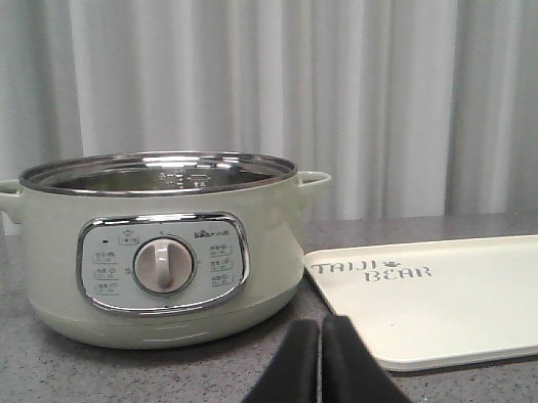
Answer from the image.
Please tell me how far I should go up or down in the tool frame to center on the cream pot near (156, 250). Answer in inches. 2.9 inches down
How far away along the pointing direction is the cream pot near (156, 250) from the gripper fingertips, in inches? Around 8.6 inches
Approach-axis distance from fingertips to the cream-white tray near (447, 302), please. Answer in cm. Around 32.5 centimeters
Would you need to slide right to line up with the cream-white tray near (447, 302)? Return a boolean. True
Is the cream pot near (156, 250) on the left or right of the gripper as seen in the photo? Left
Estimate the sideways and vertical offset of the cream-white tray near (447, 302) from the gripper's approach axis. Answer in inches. 5.3 inches right, then 7.1 inches down
